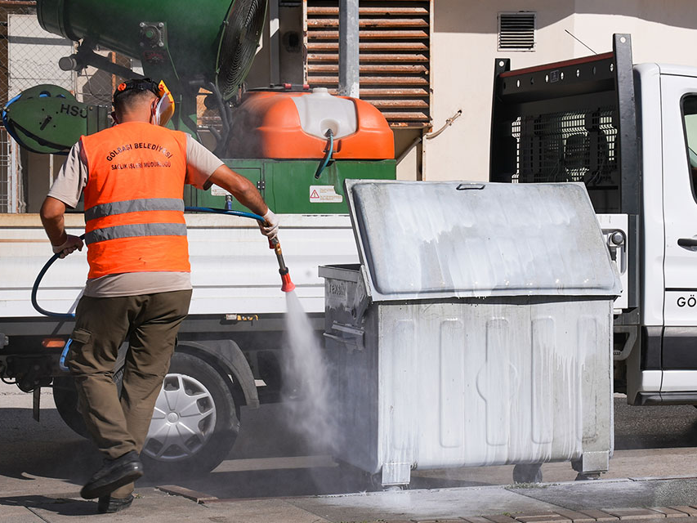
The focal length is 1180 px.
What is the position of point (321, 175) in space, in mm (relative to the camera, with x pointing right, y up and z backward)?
(-153, 489, -6710)

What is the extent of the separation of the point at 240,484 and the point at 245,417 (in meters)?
2.26

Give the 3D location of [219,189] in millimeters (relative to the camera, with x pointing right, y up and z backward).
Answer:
(-703, 394, -6473)

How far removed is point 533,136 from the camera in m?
7.55

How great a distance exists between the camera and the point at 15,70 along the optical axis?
628 inches

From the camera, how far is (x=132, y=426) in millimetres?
4924

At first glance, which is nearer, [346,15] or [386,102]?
[346,15]

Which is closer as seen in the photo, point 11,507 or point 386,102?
point 11,507

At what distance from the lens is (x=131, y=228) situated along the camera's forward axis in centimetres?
487

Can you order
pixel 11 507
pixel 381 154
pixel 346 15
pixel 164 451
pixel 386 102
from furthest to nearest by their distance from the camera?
pixel 386 102
pixel 346 15
pixel 381 154
pixel 164 451
pixel 11 507

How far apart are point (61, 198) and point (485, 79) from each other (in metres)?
12.1

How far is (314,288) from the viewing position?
233 inches

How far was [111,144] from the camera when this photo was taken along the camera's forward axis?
490 cm

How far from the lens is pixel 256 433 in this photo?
7.72 metres

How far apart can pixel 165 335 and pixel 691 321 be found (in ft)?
9.73

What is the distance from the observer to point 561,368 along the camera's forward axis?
5.21 metres

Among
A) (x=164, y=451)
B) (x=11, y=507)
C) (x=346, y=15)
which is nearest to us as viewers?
(x=11, y=507)

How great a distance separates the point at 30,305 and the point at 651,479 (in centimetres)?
301

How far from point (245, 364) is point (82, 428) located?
1111mm

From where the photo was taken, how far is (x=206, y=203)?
652 centimetres

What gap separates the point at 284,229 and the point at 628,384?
2113 mm

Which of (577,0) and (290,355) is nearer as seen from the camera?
(290,355)

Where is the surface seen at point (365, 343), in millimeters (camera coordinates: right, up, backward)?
(74, -352, -5063)
